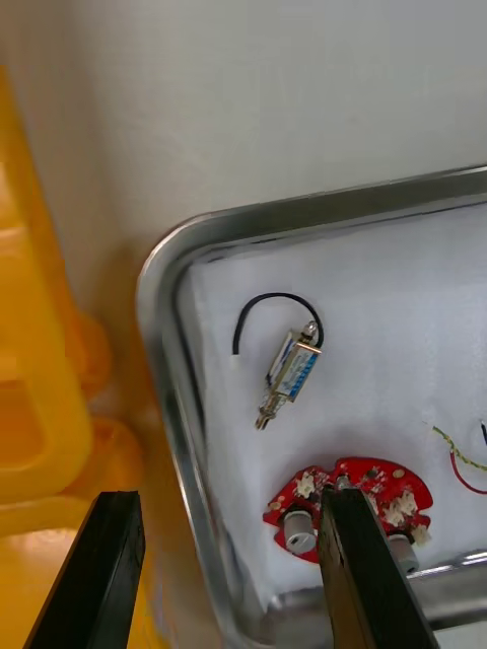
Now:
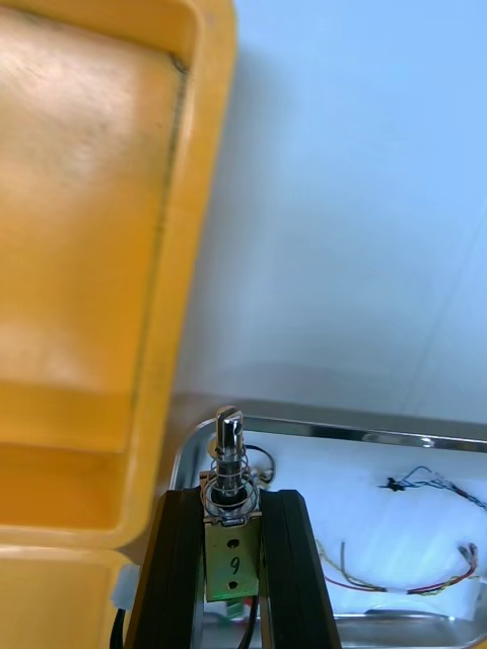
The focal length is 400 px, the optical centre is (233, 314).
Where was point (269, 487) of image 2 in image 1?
[326, 361]
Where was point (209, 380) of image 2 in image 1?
[159, 203]
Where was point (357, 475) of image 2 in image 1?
[464, 300]
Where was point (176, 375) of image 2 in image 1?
[105, 211]
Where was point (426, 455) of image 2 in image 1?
out of view
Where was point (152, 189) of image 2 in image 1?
out of view
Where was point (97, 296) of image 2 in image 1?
out of view
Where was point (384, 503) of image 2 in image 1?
out of view
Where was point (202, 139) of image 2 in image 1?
out of view
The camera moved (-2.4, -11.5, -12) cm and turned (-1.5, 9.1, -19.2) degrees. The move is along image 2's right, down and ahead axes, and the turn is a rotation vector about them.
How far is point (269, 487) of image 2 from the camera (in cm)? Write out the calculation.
In image 1: (326, 361)
Lens distortion: small
With the camera's turn undone = (326, 361) rotated by (1.5, -9.1, 19.2) degrees = (244, 367)
Parallax in y = 367 - 487 = -120 px
Pixels from centre = 367 - 314 = 53 px
Depth = (focal length × move down - pixels from centre × move ahead) / parallax = (400 × (-11.5) - 53 × (-12)) / (-120) = (-4600 - (-636)) / (-120) = -3964 / (-120) = 33.0 cm
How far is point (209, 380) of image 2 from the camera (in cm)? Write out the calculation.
In image 1: (159, 203)
Lens distortion: small
With the camera's turn undone = (159, 203) rotated by (1.5, -9.1, 19.2) degrees = (136, 158)
Parallax in y = 158 - 380 = -222 px
Pixels from centre = 158 - 314 = -156 px
Depth = (focal length × move down - pixels from centre × move ahead) / parallax = (400 × (-11.5) - (-156) × (-12)) / (-222) = (-4600 - 1872) / (-222) = -6472 / (-222) = 29.2 cm
